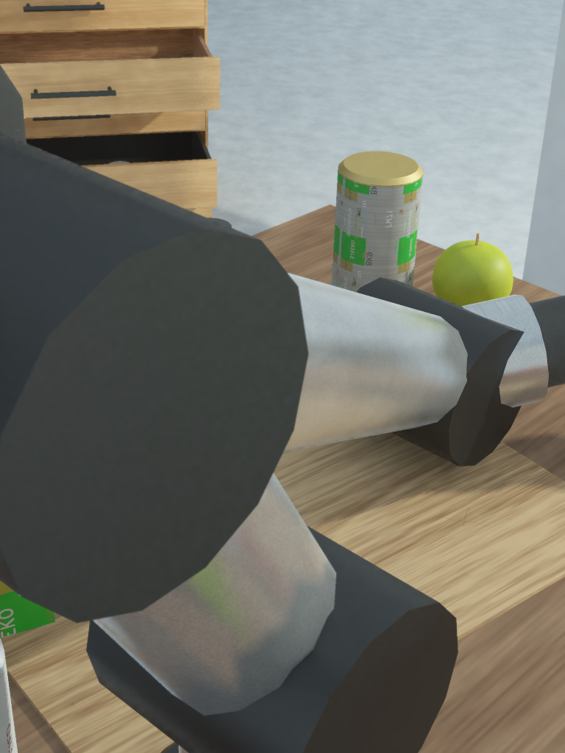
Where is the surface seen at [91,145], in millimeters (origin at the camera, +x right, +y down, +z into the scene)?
(-438, -530, 2694)

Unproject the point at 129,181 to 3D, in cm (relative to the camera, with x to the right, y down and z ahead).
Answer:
(-31.6, -40.4, 243.1)

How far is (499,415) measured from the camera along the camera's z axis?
0.764 m

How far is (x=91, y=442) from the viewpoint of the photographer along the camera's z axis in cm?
24.4

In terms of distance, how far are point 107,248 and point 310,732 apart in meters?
0.202

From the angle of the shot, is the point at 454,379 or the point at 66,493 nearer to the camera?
the point at 66,493

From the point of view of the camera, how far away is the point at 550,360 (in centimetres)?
75.4

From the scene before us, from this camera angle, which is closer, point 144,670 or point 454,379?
point 144,670

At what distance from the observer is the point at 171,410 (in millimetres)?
260

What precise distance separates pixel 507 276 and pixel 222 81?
9.341 ft

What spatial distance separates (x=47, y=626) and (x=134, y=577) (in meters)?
0.386

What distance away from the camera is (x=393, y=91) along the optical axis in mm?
3593

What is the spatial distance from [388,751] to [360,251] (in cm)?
54.1

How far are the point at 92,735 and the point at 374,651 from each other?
0.239 m

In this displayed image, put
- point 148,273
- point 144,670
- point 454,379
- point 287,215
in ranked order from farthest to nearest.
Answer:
point 287,215 → point 454,379 → point 144,670 → point 148,273

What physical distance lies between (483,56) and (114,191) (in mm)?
3884

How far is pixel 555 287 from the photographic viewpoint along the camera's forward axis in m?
2.239

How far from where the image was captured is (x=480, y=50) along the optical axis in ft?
13.139

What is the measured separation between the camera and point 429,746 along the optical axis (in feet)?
1.890

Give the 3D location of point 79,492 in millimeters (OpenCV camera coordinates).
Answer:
(-43, 24, 247)

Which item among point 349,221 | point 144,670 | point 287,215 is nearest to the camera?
point 144,670

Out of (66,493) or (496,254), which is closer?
(66,493)

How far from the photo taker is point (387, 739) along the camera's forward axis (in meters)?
0.422
